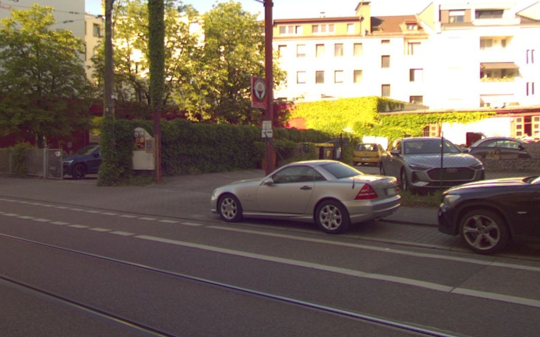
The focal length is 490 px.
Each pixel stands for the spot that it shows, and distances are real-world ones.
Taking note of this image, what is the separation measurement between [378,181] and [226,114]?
3170 cm

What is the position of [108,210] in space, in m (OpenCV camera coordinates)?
(-4.33, 1.09, 12.86)

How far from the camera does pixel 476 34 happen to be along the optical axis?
2188 inches

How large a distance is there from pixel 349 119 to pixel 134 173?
81.2 ft

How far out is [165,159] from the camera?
20.1 metres

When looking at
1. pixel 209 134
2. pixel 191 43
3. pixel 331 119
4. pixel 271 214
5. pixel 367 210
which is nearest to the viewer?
pixel 367 210

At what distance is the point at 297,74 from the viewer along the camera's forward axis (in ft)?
189

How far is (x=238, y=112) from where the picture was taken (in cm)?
4039

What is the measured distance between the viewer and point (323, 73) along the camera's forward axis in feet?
189

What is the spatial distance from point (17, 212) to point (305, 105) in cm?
3253

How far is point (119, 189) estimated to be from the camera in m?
17.2

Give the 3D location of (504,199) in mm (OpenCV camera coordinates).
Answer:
(3308, 422, 7574)

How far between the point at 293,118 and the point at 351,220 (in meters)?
34.5

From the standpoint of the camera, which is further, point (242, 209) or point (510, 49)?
point (510, 49)

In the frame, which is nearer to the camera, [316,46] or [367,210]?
[367,210]

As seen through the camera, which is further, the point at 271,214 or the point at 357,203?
the point at 271,214

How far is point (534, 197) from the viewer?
735cm

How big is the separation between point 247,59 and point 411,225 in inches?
1248

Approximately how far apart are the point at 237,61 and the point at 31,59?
16.6 m

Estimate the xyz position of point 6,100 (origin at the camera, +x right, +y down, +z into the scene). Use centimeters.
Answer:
(-1559, -392, 2735)

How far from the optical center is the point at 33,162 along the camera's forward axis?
22.0 m

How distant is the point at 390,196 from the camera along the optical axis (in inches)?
370

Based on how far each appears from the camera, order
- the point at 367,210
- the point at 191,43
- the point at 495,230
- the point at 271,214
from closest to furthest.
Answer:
the point at 495,230 → the point at 367,210 → the point at 271,214 → the point at 191,43
